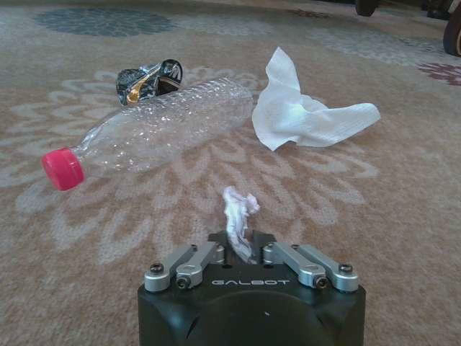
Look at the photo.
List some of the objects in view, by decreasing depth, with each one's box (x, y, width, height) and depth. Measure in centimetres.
1. crumpled black wrapper: [116, 59, 67, 46], 37.8 cm
2. clear plastic bottle: [42, 78, 211, 112], 25.3 cm

